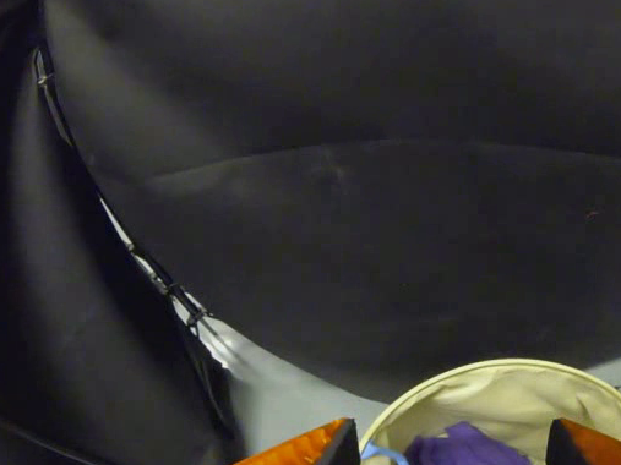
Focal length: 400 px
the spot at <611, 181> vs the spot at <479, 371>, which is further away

The spot at <479, 371>.

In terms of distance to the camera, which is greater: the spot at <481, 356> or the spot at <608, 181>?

The spot at <481, 356>.

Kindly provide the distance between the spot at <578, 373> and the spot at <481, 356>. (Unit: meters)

About 0.307 meters.

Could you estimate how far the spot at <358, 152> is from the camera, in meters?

About 0.397 meters.

